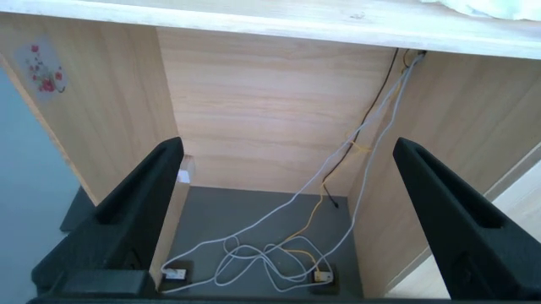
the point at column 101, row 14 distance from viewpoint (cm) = 27.8
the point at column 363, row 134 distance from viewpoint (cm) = 105.0
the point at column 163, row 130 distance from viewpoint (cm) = 92.3
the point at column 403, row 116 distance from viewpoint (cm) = 87.2
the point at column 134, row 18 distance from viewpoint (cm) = 27.8
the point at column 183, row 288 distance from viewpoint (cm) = 104.3
